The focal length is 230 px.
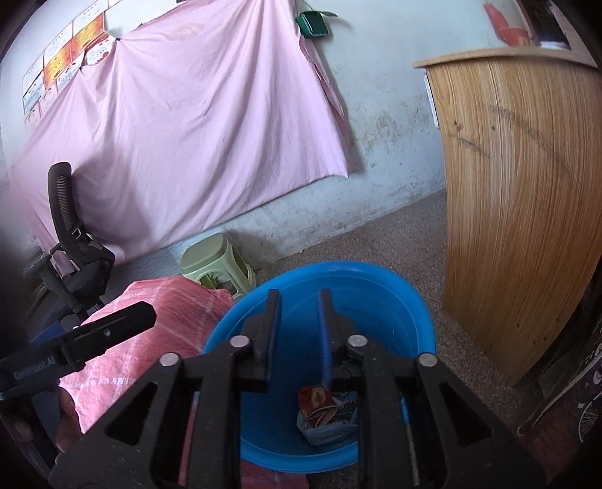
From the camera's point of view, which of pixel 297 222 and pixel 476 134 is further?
pixel 297 222

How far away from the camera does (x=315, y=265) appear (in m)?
0.334

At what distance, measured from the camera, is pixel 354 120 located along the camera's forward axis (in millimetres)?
1001

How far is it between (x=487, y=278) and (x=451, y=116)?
1.185 ft

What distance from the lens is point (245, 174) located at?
971 mm

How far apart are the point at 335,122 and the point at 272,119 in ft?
0.889

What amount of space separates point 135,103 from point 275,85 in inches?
26.09

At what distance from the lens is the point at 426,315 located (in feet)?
0.627

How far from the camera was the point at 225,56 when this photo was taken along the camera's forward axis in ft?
2.414

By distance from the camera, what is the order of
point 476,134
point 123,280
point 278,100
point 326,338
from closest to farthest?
1. point 326,338
2. point 476,134
3. point 278,100
4. point 123,280

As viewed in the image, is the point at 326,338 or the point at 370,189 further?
the point at 370,189

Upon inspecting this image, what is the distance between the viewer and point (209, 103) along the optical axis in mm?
817

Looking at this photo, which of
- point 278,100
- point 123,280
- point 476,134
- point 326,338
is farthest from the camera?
point 123,280

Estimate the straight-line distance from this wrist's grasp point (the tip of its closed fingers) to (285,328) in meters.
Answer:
0.247

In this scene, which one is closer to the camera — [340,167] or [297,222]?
[340,167]

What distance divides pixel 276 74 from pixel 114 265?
1.344m

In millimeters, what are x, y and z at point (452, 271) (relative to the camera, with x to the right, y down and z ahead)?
(434, 88, 539)

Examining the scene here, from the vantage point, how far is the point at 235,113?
2.774 ft

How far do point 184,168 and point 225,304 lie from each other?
740 mm

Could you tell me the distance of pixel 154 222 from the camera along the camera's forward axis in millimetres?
981

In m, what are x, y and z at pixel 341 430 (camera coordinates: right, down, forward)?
(0.076, 0.325, 0.289)

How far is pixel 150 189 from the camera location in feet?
2.994

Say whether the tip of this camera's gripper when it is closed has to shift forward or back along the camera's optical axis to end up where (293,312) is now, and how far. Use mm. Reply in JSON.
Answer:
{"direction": "forward", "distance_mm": 220}

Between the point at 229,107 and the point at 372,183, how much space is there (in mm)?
810

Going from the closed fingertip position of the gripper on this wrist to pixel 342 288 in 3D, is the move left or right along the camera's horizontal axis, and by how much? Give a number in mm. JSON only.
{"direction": "right", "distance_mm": 64}

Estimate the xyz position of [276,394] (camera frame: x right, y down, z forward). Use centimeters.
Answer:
(-3.6, 26.4, 33.1)

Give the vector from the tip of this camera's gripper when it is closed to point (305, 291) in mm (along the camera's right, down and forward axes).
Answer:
(11, 40, 210)
